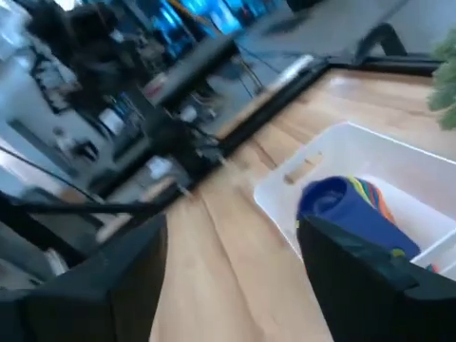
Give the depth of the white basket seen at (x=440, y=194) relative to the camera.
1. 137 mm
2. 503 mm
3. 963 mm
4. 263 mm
4. 263 mm
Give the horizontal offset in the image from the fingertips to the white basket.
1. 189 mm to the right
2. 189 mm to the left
1. 189 mm to the right
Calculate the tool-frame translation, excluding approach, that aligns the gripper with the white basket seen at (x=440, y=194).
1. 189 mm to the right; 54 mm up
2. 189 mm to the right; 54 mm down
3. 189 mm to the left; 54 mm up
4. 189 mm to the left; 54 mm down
2. 189 mm to the right; 54 mm down
